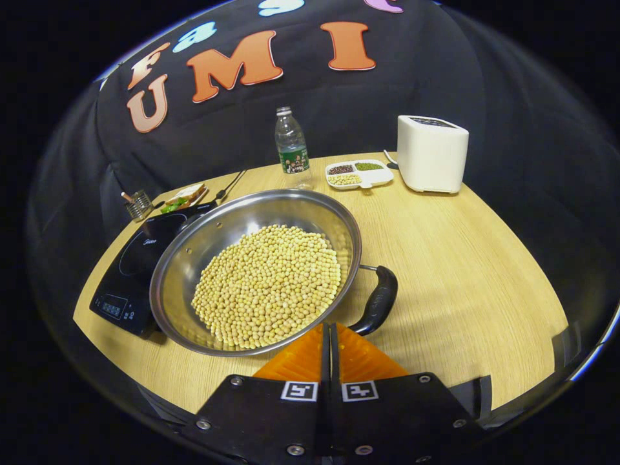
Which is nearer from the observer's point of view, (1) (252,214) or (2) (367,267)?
(2) (367,267)

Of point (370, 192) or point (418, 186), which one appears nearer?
point (418, 186)

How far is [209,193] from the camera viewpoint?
0.60 meters

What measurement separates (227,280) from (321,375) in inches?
8.49

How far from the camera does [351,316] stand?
197 millimetres

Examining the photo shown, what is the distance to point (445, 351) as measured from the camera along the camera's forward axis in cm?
13.4

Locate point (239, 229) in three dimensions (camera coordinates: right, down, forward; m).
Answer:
(-0.115, -0.006, 0.322)

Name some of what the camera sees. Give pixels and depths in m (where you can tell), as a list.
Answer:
- pot (256, 271): 0.262 m
- clear plastic bottle (291, 148)

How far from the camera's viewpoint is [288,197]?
303 millimetres

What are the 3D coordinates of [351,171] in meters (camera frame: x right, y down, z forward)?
(0.101, -0.173, 0.485)

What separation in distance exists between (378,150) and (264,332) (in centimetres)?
71.3

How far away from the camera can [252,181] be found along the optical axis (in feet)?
1.94

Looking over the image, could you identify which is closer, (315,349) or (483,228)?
(315,349)

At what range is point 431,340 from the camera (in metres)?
0.15

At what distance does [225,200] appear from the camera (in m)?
0.53

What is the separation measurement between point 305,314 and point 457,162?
38.0 cm

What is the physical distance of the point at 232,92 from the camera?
20.59 inches

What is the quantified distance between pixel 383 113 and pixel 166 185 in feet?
3.10
